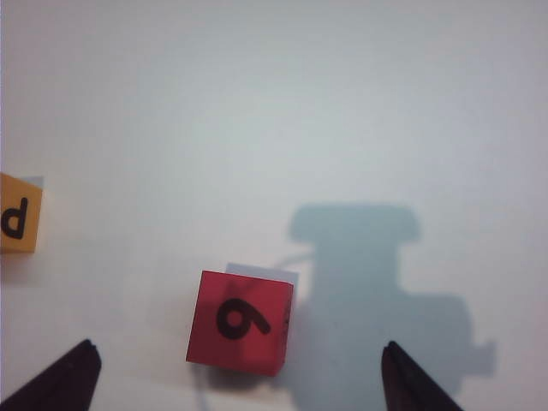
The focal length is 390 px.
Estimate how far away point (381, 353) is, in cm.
25.4
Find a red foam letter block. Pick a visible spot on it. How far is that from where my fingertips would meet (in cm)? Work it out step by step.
Where the fingertips would meet: pixel (242, 355), depth ≈ 9.6 cm
Red foam letter block: pixel (241, 324), depth ≈ 21.8 cm
Ahead = object depth − fingertip depth = 21.8 − 9.6 = 12.2 cm
Right of the fingertips ≈ -1.2 cm
Down from the fingertips ≈ 3.0 cm
Total distance = √(ahead² + right² + down²) = √(12.2² + (-1.2)² + 3.0²) = 12.6 cm
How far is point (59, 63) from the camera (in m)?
0.338
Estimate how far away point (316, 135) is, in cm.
29.7
